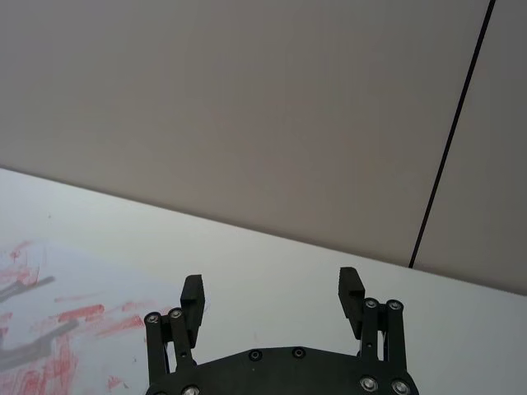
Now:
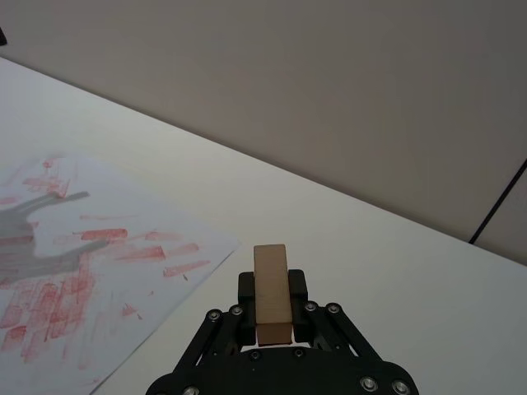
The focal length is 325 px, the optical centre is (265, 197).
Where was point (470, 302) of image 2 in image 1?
[416, 317]
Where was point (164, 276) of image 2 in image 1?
[144, 343]
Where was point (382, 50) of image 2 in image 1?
[307, 121]
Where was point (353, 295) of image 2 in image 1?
[318, 330]
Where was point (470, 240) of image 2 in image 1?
[409, 265]
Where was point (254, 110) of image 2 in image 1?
[209, 179]
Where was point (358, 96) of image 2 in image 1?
[295, 158]
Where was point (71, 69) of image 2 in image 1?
[29, 159]
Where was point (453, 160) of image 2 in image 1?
[380, 199]
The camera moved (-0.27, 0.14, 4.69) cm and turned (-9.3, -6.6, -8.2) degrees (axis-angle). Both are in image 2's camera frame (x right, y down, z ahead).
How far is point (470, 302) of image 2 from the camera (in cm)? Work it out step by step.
In image 1: (416, 317)
Lens distortion: small
With the camera's turn undone = (416, 317) rotated by (9.3, 6.6, 8.2) degrees = (439, 288)
Disparity in x = 439 - 470 = -31 px
Pixels from centre = 439 - 265 = 174 px
Depth = (focal length × move right - pixels from centre × move ahead) / disparity = (325 × (-0.27) - 174 × 4.69) / (-31) = (-87.75 - 816.06) / (-31) = -903.81 / (-31) = 29.2 cm
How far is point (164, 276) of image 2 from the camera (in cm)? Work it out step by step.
In image 1: (144, 343)
Lens distortion: small
With the camera's turn undone = (144, 343) rotated by (9.3, 6.6, 8.2) degrees = (176, 265)
Disparity in x = 176 - 164 = 12 px
Pixels from centre = 176 - 265 = -89 px
Depth = (focal length × move right - pixels from centre × move ahead) / disparity = (325 × (-0.27) - (-89) × 4.69) / 12 = (-87.75 - (-417.41)) / 12 = 329.66 / 12 = 27.5 cm
